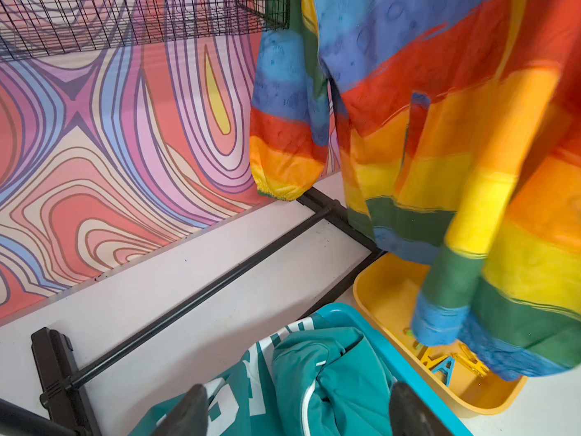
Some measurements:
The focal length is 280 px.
remaining end effector advance to the teal jacket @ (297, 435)?
[a] 6.8 in [b] 2.6 in [c] 1.6 in [d] 4.2 in
b
wrist view, fingers at the teal jacket, up or down?
[a] up [b] down
b
